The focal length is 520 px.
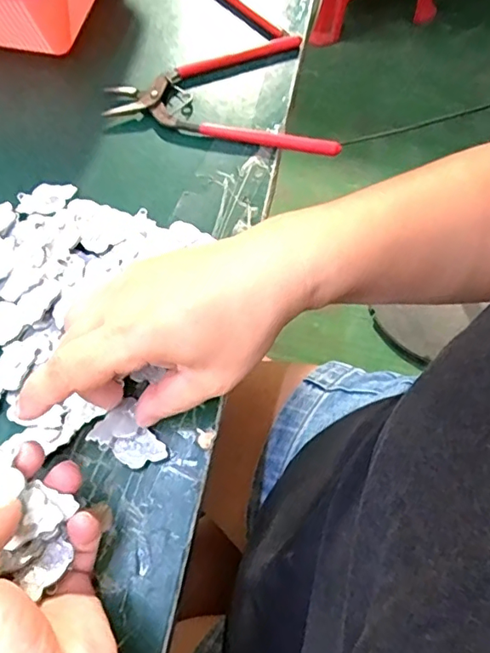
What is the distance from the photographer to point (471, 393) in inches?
7.33

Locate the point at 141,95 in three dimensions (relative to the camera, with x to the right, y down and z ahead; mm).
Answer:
(-73, -163, 370)

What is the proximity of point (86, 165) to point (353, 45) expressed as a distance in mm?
1184

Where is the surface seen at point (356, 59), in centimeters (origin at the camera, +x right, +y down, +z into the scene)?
(28.0, -66.8, 131.2)

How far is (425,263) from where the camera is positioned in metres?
0.264

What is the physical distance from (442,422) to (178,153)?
0.254 meters

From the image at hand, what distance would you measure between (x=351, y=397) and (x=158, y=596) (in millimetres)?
231

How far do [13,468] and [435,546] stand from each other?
172 millimetres

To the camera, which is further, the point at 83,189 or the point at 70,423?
the point at 83,189

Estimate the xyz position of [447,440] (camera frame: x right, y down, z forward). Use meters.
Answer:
(0.071, 0.040, 0.184)

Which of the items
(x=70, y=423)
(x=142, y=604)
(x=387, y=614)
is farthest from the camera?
(x=70, y=423)

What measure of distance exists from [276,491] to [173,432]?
0.493ft

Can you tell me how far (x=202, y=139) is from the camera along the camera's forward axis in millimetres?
360

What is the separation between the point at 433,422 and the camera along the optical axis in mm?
193

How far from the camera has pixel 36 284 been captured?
0.297 metres

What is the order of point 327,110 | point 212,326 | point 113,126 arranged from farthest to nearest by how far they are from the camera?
point 327,110 > point 113,126 > point 212,326

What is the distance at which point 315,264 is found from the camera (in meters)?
0.236

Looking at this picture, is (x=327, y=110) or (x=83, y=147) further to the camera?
(x=327, y=110)

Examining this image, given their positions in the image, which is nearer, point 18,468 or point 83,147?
point 18,468

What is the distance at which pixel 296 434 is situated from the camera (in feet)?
1.383

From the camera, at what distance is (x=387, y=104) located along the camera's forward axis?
1.332m

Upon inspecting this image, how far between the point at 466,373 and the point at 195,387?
0.118m

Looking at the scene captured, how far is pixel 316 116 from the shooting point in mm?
1335
